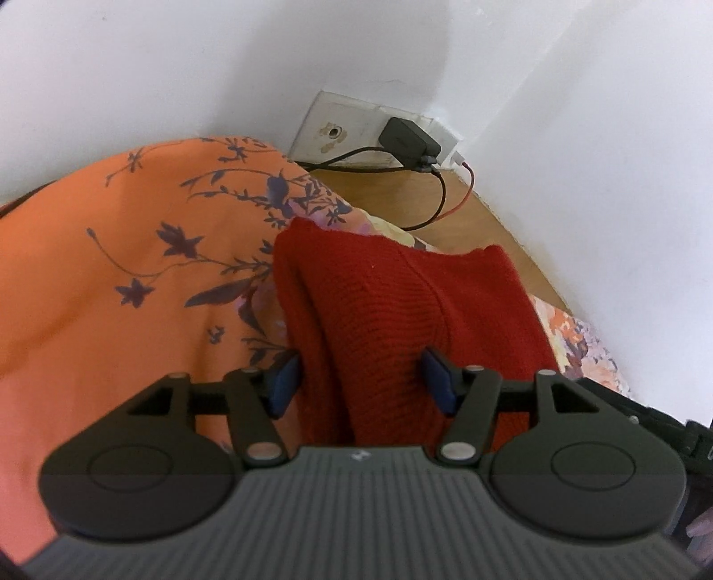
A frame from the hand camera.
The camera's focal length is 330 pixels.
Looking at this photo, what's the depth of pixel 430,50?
It's 0.35 m away.

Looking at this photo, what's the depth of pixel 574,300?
It's 0.56 m away.

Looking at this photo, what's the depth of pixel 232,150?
It's 0.27 m away.

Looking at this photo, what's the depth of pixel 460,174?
It's 0.66 m away.

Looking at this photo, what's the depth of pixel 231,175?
It's 0.27 m away.

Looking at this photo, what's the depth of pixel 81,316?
It's 0.16 m away.

